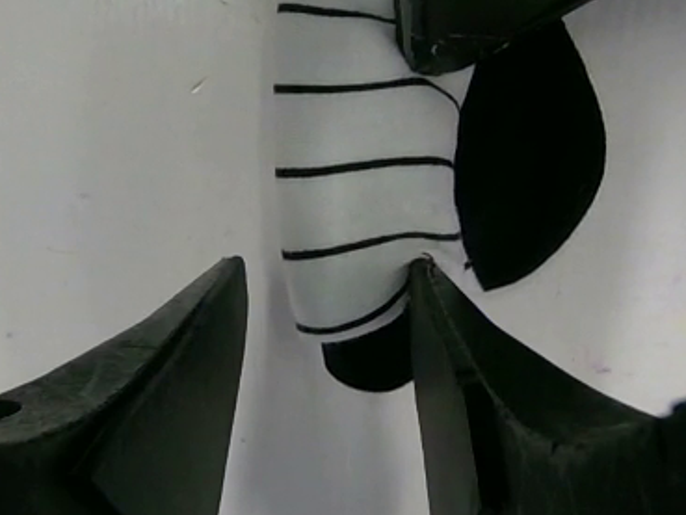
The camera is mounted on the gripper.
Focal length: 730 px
more distant: point column 476, row 463 or point column 294, row 15: Point column 294, row 15
point column 409, row 142 camera distance: 0.155 meters
lens-to-point column 224, row 92 distance: 0.172 meters
line length point column 294, row 15 to point column 224, row 92: 0.028 meters
point column 434, row 224 camera distance: 0.159 meters
nearest to cam (point column 190, row 506|point column 361, row 242): Point column 190, row 506
